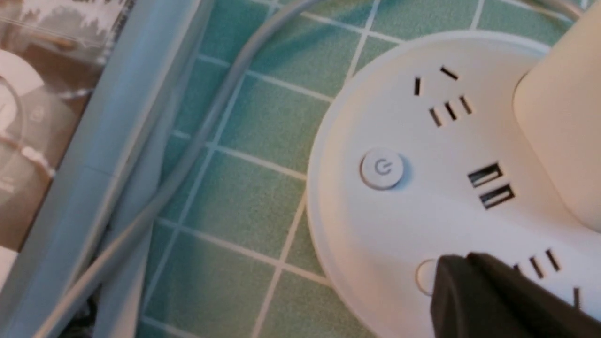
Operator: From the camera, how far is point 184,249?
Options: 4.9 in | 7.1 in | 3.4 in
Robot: 7.1 in
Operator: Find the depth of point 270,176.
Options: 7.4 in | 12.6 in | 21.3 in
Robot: 7.4 in
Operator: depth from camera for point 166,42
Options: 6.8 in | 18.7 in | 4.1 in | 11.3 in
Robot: 6.8 in
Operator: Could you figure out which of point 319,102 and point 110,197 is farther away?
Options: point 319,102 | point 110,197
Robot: point 319,102
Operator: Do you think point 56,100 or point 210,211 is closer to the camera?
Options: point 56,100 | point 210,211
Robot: point 56,100
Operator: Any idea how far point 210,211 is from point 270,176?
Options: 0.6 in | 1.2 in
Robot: 1.2 in
